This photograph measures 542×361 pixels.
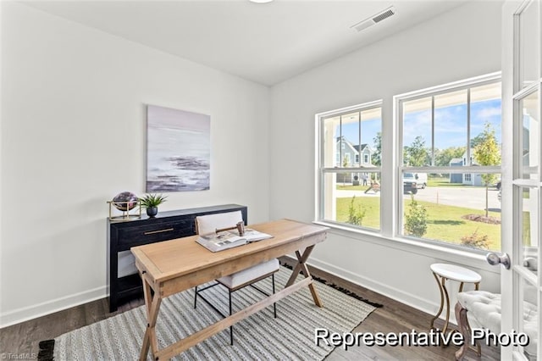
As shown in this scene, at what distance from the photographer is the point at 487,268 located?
1.89 m

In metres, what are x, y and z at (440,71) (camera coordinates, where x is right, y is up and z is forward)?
(1.57, 1.01, 2.15)

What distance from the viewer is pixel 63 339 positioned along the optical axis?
182 cm

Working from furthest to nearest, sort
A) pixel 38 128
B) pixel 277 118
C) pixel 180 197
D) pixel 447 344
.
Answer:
pixel 277 118, pixel 180 197, pixel 38 128, pixel 447 344

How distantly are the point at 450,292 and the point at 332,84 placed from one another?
103 inches

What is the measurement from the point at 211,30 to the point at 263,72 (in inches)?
46.2

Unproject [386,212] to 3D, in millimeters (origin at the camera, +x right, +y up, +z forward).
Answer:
(1292, -355, 2596)

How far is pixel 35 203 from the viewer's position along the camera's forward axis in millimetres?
2131

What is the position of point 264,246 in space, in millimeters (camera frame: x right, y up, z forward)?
(-48, -494, 1750)

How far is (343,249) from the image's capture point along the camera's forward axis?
2967 mm

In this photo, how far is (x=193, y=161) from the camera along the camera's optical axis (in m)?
3.12

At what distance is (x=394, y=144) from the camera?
2.54 m

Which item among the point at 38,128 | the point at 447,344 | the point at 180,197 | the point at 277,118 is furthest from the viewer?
the point at 277,118

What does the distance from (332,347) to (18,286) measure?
2.75 meters

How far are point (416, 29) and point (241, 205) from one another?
2995 mm

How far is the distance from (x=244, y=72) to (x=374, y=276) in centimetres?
323

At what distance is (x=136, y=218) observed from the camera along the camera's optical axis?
2.45 m

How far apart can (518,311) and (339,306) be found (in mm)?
1536

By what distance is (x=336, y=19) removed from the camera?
2238 millimetres

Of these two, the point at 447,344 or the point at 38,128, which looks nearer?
the point at 447,344

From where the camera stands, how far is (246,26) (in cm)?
233

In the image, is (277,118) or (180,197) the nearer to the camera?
(180,197)
